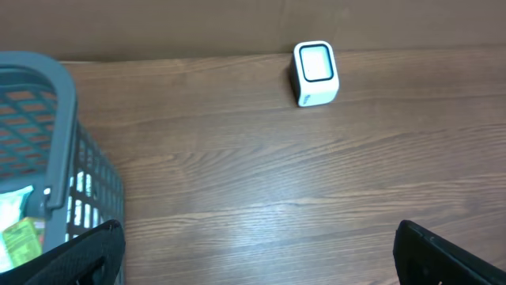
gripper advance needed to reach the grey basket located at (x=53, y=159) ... 12.7 cm.
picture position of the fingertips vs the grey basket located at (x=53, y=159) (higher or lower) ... Lower.
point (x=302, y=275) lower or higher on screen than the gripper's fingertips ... Lower.
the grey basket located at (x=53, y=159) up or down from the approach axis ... Down.
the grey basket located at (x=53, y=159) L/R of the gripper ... Left.
